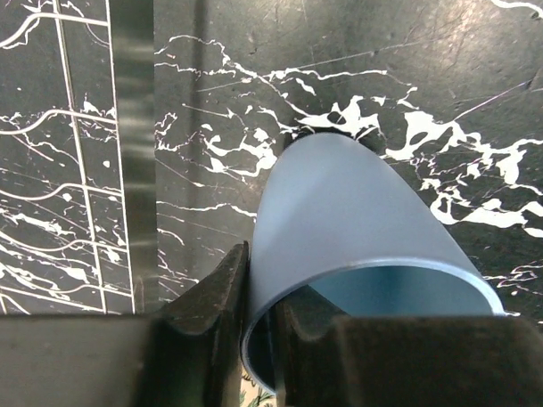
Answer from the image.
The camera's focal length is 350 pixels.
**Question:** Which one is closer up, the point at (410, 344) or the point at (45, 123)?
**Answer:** Of the point at (410, 344) and the point at (45, 123), the one in front from the camera's view is the point at (410, 344).

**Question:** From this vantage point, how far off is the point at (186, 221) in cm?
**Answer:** From where the picture was taken, the point at (186, 221) is about 23.6 cm away.

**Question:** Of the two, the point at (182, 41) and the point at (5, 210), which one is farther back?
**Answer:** Between the point at (182, 41) and the point at (5, 210), the more distant from the lens is the point at (5, 210).

